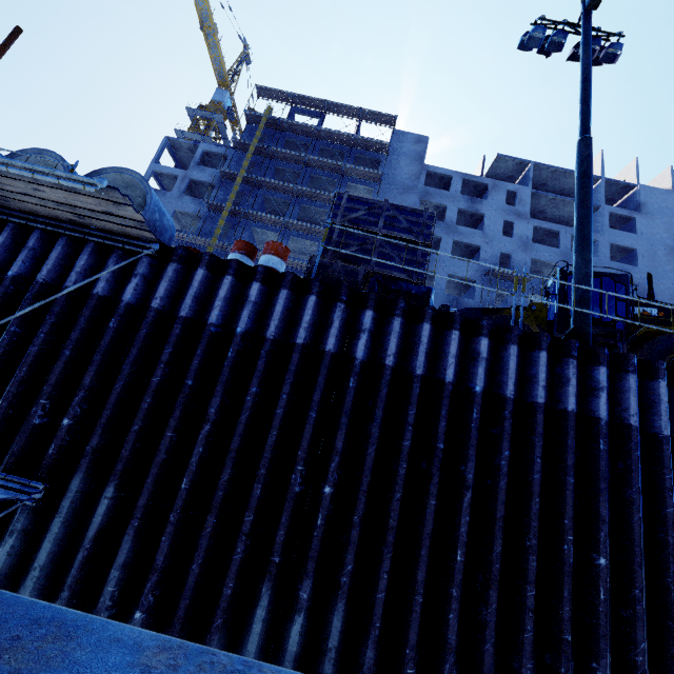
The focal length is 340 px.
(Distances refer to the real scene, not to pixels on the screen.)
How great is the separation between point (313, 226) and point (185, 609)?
31.0 m

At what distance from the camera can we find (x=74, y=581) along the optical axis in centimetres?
441

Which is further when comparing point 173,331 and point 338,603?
point 173,331

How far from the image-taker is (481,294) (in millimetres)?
32250

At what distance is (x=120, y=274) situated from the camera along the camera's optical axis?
19.2 feet

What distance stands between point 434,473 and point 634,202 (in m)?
48.3

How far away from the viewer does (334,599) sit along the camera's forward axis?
14.8 ft

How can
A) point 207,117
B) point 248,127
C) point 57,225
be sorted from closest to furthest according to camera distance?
point 57,225
point 248,127
point 207,117

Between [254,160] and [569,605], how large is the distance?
134 ft

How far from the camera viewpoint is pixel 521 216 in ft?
117

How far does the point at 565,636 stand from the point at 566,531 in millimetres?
1265

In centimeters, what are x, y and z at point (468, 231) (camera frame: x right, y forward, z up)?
(1350, 3469, 1089)

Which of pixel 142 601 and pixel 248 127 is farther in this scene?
pixel 248 127

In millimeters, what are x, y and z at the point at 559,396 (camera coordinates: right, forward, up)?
(3658, 5535, -977)

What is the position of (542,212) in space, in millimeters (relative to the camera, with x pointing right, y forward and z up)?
(23884, 39094, 14477)

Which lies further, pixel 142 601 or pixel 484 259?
pixel 484 259

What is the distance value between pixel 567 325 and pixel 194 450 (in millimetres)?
10378

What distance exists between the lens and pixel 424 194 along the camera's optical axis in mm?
35844

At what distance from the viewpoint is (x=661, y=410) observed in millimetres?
5449

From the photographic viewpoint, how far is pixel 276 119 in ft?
119

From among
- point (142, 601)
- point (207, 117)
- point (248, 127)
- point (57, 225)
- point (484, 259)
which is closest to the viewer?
point (142, 601)

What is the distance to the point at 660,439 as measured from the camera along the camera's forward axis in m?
5.32

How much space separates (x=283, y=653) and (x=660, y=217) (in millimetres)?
50758
